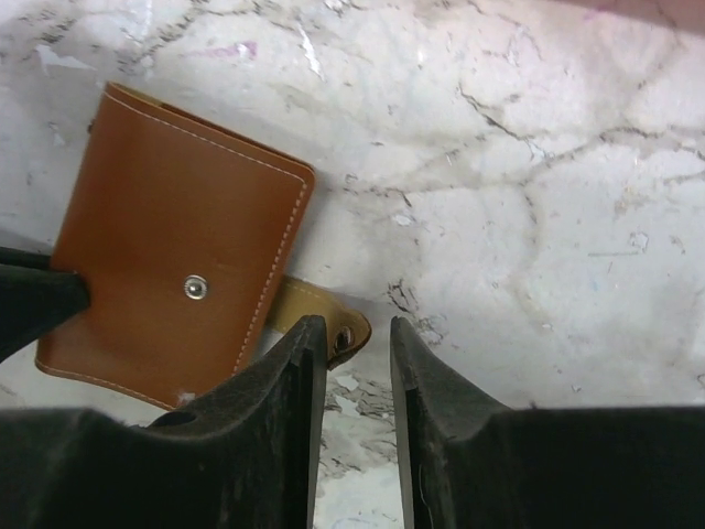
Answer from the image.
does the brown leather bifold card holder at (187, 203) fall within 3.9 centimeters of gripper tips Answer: No.
